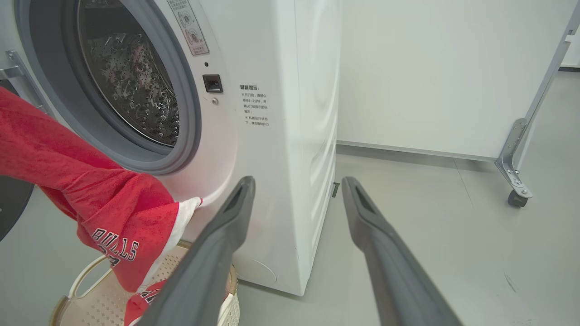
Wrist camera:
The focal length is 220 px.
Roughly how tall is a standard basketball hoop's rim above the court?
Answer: About 3 metres (10 feet)
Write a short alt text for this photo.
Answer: A red garment with white lettering hangs from the open door of a white front-loading washing machine, above a basket.
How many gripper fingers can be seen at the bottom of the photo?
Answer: Two
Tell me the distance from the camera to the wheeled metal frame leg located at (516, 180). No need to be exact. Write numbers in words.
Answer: sixty-seven centimetres
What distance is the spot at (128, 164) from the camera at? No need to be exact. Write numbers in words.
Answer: forty centimetres
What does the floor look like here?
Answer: It is a smooth, plain floor in a pale grey-green colour.
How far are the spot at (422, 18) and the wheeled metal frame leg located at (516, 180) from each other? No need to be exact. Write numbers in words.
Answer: fifty-eight centimetres
